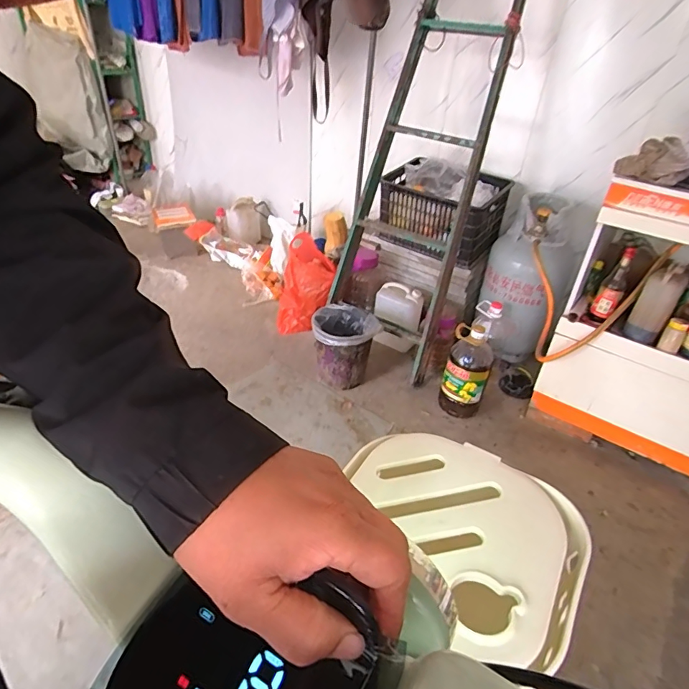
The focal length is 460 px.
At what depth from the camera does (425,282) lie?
2.060 m

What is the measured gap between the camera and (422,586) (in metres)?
0.320

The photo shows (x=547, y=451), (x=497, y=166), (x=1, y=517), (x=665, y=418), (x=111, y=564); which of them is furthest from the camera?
(x=497, y=166)

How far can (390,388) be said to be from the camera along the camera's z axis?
1.876 metres

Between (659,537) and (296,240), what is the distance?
64.48 inches

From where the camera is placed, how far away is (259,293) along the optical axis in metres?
2.475

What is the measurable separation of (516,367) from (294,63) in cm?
160.6

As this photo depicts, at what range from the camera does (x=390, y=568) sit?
22.5 centimetres

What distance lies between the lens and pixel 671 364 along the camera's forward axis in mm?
1306

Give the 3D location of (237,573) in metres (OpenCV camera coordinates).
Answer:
(-0.049, 0.105, 0.211)

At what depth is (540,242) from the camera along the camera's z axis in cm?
158.5

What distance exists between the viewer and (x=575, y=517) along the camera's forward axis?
598mm

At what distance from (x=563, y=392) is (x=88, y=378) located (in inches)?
62.50

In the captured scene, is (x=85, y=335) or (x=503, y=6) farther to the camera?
(x=503, y=6)

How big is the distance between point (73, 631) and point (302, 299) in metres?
1.379

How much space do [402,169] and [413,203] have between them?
0.800ft

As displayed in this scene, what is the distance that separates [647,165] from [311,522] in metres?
1.334

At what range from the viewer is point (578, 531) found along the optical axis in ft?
1.935

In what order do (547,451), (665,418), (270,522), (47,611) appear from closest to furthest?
1. (270,522)
2. (47,611)
3. (665,418)
4. (547,451)

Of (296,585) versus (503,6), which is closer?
(296,585)

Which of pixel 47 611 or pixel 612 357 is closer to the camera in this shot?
pixel 47 611

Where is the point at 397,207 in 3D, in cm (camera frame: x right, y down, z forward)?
(22.6, -57.8, 195.2)

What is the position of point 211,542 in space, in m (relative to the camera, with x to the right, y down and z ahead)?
(-0.061, 0.091, 0.213)
